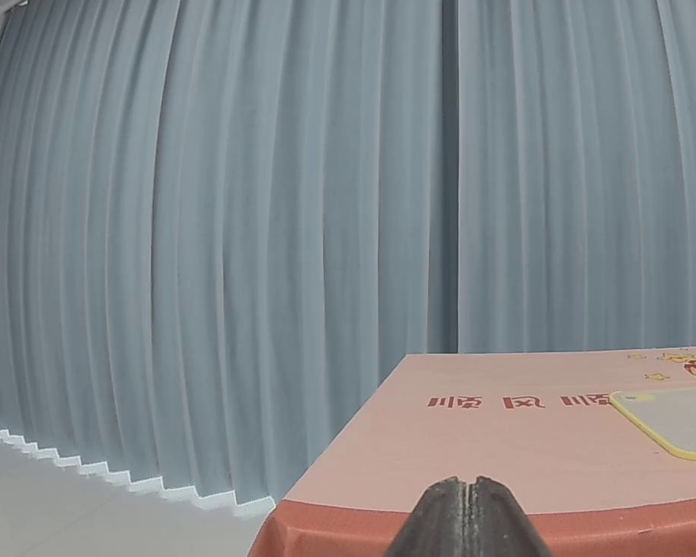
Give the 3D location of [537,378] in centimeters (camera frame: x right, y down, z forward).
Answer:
(28.4, 15.5, 54.1)

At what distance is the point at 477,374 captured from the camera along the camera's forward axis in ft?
1.969

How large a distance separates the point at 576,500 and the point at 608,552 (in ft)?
0.171

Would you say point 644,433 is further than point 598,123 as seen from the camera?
No

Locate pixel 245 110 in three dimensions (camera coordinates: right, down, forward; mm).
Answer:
(-339, -525, 1217)

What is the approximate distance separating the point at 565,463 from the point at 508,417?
12.4 centimetres

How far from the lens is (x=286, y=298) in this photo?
4.019 feet

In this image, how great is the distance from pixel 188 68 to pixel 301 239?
76.2 centimetres

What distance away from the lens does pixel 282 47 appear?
3.793ft

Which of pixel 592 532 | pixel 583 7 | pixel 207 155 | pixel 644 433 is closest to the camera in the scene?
pixel 592 532

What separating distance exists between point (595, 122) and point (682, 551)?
113.7 cm

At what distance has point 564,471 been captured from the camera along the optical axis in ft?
0.843

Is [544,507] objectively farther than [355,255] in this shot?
No

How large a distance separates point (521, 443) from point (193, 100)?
1399 millimetres

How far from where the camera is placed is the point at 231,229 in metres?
1.284

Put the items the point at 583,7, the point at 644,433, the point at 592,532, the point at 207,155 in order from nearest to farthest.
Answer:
the point at 592,532
the point at 644,433
the point at 583,7
the point at 207,155

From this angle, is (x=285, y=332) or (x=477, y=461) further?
(x=285, y=332)

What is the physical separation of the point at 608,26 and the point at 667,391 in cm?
110.5

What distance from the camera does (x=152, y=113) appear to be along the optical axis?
4.414 ft

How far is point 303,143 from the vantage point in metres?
1.206

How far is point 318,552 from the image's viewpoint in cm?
21.1

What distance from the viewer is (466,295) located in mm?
1043

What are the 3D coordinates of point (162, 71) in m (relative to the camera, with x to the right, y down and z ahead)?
(-0.711, -0.739, 1.331)
